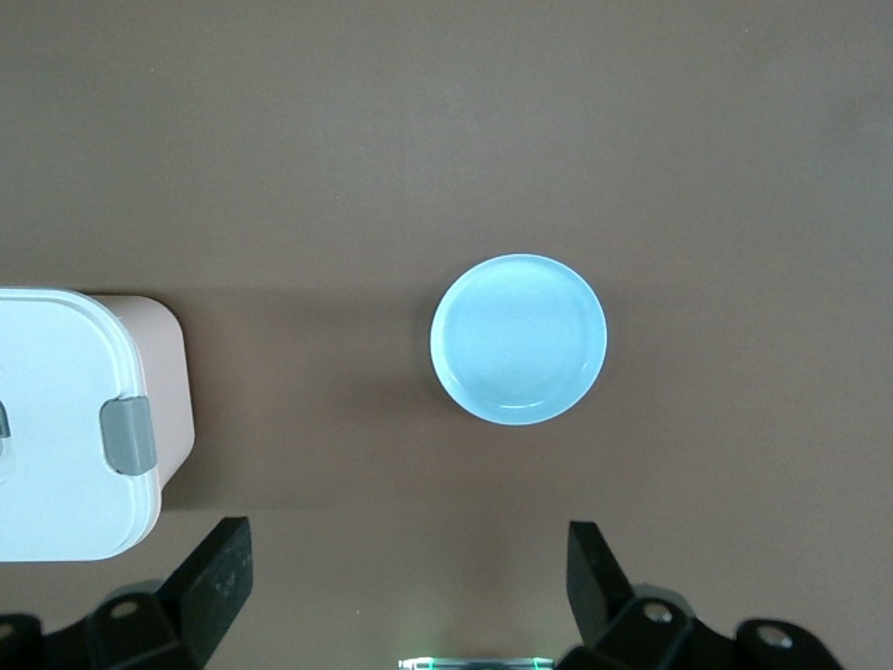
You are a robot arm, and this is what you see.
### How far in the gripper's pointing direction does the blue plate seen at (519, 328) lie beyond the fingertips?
0.416 m

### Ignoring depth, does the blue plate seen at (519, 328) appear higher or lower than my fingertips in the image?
Higher

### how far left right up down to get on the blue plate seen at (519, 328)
Right by 0.089 m / up by 0.021 m

